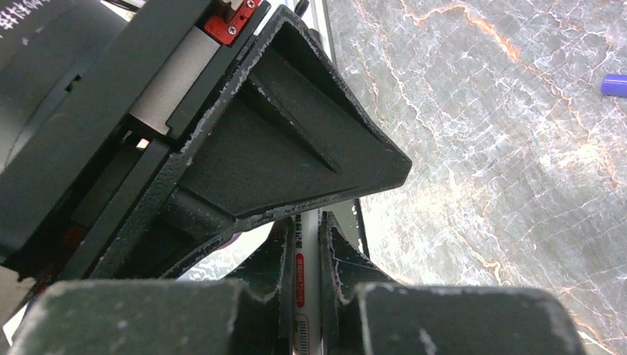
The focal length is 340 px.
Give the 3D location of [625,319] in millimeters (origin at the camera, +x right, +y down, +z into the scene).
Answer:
(178, 81, 193)

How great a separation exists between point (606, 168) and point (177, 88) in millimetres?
247

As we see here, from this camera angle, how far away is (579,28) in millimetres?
227

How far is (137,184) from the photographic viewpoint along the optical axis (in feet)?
0.266

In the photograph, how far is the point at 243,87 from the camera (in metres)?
0.100

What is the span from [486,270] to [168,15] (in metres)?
0.258

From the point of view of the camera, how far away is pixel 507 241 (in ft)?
0.794

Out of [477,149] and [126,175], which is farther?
[477,149]

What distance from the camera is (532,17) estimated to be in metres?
0.249

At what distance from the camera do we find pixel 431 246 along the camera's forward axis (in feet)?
0.927

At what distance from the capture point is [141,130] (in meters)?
0.082

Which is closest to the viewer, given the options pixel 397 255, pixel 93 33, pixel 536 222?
pixel 93 33

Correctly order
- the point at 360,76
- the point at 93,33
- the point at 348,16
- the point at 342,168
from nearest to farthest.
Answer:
the point at 93,33 → the point at 342,168 → the point at 360,76 → the point at 348,16

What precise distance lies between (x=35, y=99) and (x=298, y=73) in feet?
0.239

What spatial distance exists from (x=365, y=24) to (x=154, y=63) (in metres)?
0.336

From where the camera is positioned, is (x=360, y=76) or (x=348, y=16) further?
(x=348, y=16)

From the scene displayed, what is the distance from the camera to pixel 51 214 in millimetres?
68

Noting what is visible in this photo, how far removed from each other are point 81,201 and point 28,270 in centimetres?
1.9

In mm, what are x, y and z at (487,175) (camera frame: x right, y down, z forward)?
(132, -1, 257)

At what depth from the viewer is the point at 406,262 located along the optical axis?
29.7 centimetres

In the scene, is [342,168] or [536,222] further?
[536,222]

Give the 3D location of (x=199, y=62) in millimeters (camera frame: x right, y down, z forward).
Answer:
(-29, -29, 86)

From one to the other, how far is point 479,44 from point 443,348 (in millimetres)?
301
